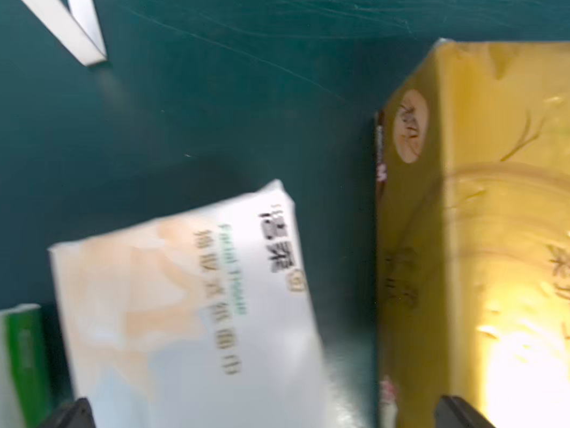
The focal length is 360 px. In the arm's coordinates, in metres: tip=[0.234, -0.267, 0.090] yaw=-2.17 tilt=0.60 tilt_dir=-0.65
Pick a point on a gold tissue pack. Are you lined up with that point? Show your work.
Gold tissue pack: pixel (541, 284)
Going straight down, the gripper lands at: (260, 362)
Error right in the image ≈ 0.085 m
Error up in the image ≈ 0.026 m
Image right, in the arm's axes = (cos(yaw), sin(yaw)) = (cos(-2.17), sin(-2.17)) = (-0.564, -0.826)
Image up, in the arm's axes = (-sin(yaw), cos(yaw)) = (0.826, -0.564)
Move = error right × image right + error up × image up = 0.085 × (-0.564, -0.826) + 0.026 × (0.826, -0.564) = (-0.026, -0.085) m
Goal = tip + move = (0.234, -0.267) + (-0.026, -0.085) = (0.208, -0.352) m
Distance to move = √((-0.026)² + (-0.085)²) = 0.089 m
Lined up (within 0.02 m)? 0.089 ≥ 0.02, so no
